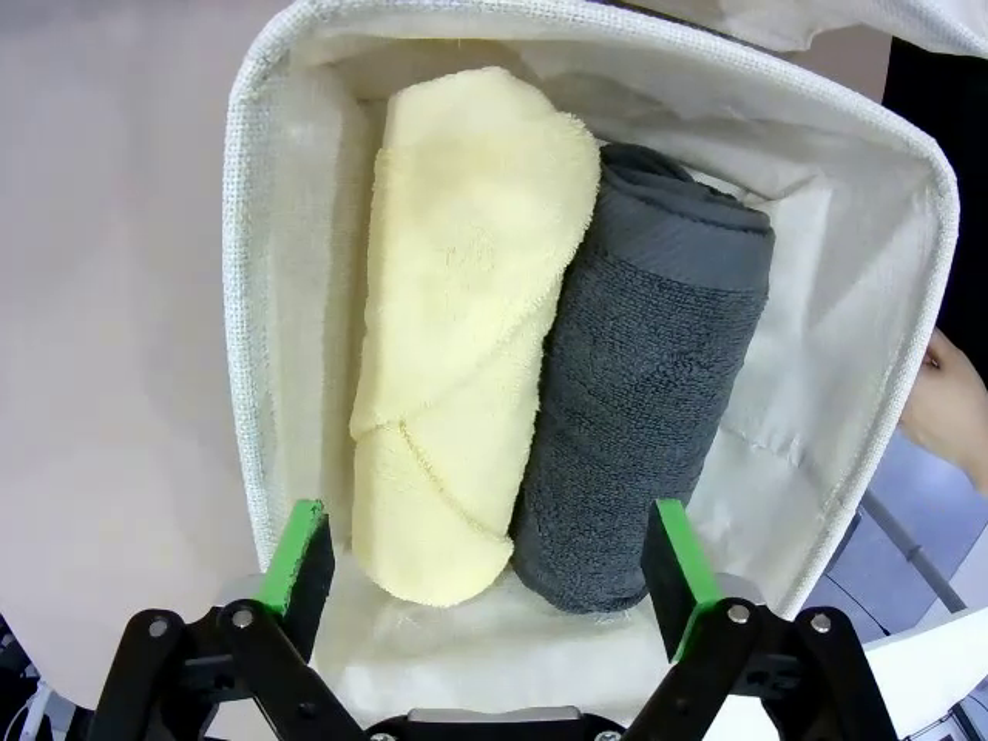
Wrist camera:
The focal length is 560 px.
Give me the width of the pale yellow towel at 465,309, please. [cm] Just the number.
6.6
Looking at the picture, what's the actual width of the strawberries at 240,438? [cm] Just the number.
Can't see any strawberries
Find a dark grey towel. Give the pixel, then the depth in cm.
649,402, 20.2 centimeters
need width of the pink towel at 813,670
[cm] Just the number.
Pink towel not found
